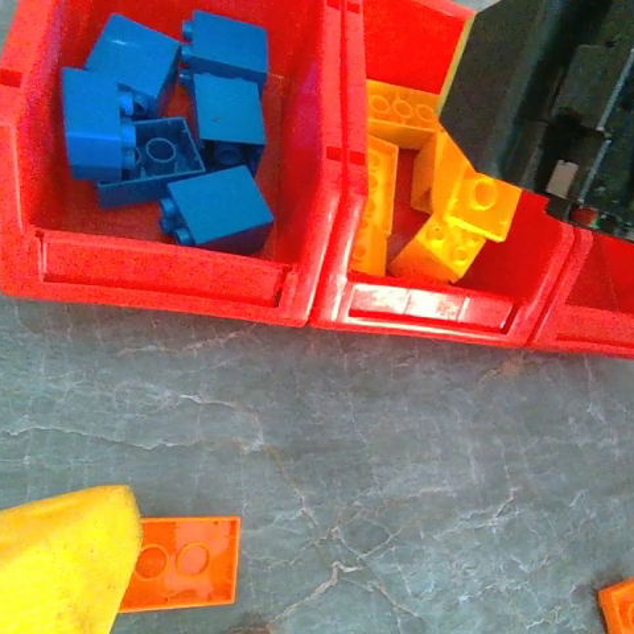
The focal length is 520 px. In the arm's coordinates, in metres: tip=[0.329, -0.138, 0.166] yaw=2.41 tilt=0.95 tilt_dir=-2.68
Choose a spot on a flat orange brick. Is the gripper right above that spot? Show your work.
Flat orange brick: at (185, 562)
Where the gripper would land: (237, 528)
Gap right in the image ≈ -0.018 m
Gap up in the image ≈ -0.012 m
Image right, in the arm's axes = (cos(yaw), sin(yaw)) = (cos(2.41), sin(2.41)) = (-0.744, 0.668)
Image up, in the arm's axes = (-sin(yaw), cos(yaw)) = (-0.668, -0.744)
Move = gap right × image right + gap up × image up = -0.018 × (-0.744, 0.668) + (-0.012) × (-0.668, -0.744) = (0.021, -0.003) m
Target = tip + move = (0.329, -0.138) + (0.021, -0.003) = (0.350, -0.141) m
Distance to move = √(0.021² + (-0.003)²) = 0.021 m
Lined up (within 0.02 m)? 0.021 ≥ 0.02, so no
